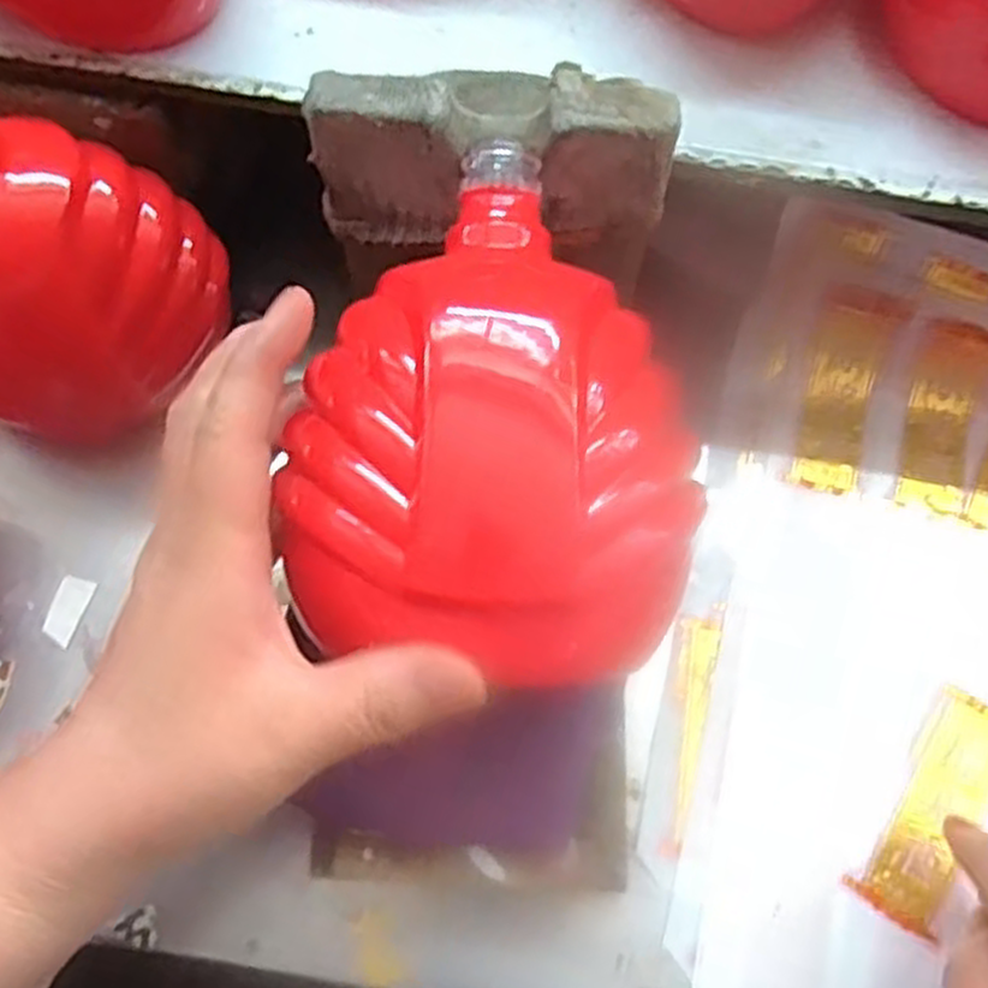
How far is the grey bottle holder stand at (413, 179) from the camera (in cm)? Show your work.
Endpoints: (310, 157), (672, 167)
Actual size ~ 12.7 cm
Size in pixels = sqrt((672 - 310)**2 + (167 - 157)**2) = 362 px
Focal length ~ 900 px
Distance from the camera = focal length * actual size / size in pixels = 900 * 12.7 / 362 = 31.6 cm
